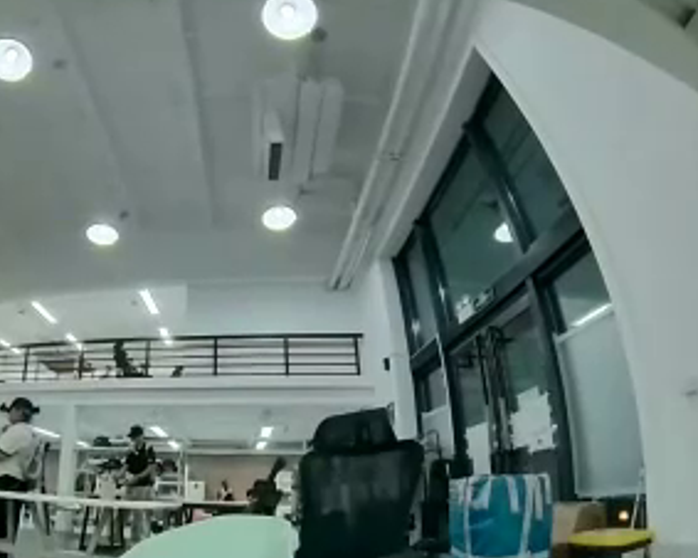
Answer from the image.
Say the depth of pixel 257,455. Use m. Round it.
6.0

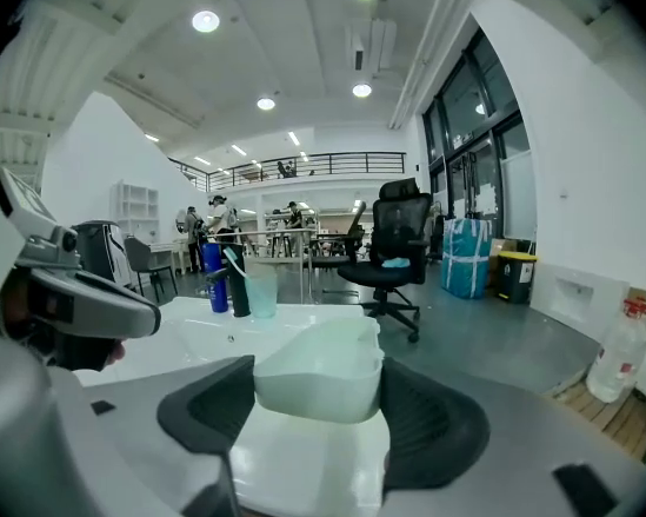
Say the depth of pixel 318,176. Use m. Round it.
5.2

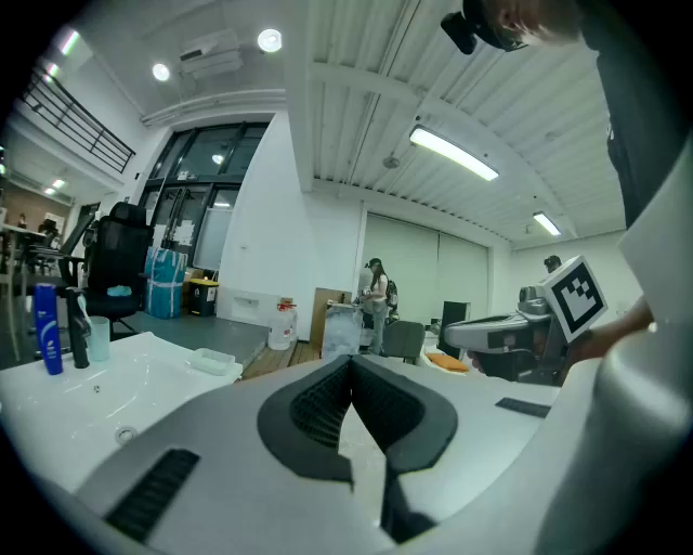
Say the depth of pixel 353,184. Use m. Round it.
2.7

